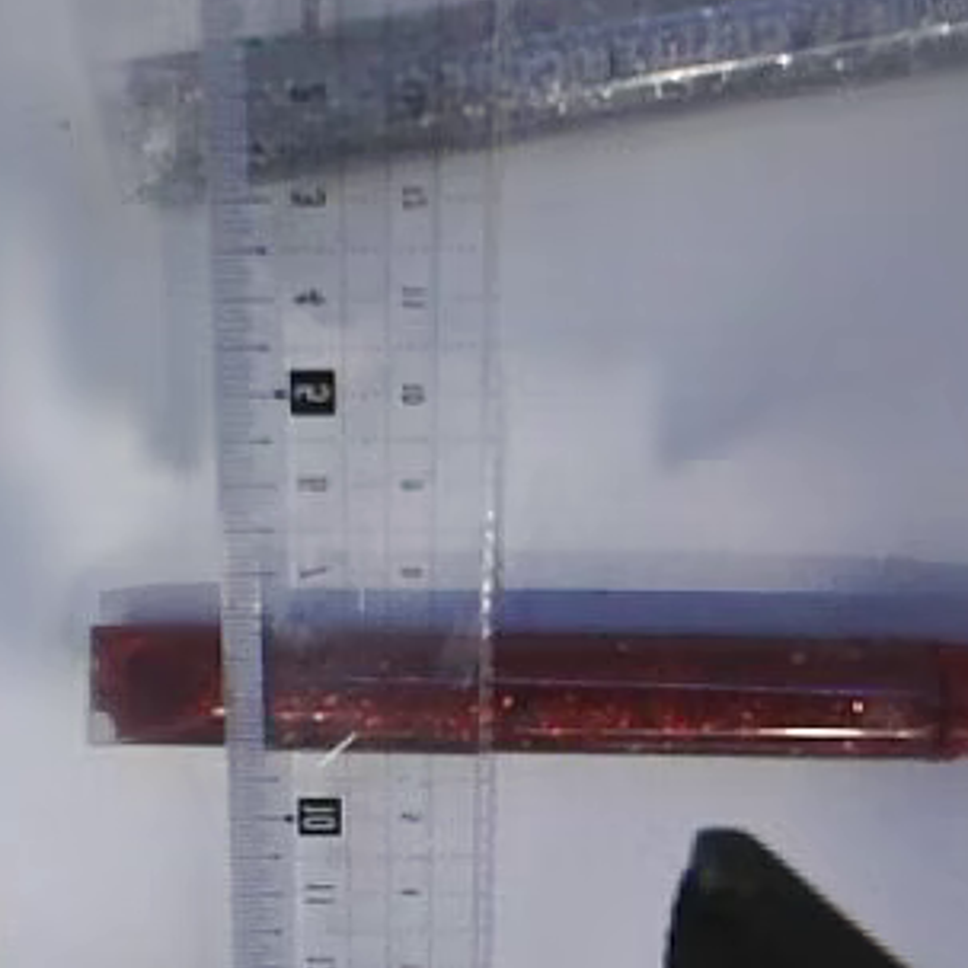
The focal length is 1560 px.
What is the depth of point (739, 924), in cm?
10.0
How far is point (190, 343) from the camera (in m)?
0.178
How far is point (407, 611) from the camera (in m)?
0.180
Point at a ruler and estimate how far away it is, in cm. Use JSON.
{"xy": [349, 269], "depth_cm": 16.6}
